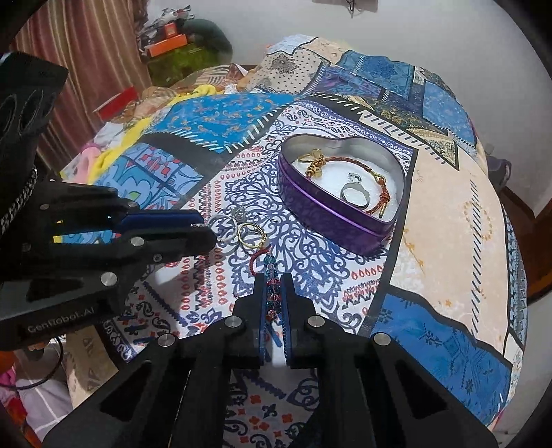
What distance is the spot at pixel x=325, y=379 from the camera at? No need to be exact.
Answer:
2 inches
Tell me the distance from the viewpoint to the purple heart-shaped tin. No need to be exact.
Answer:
5 inches
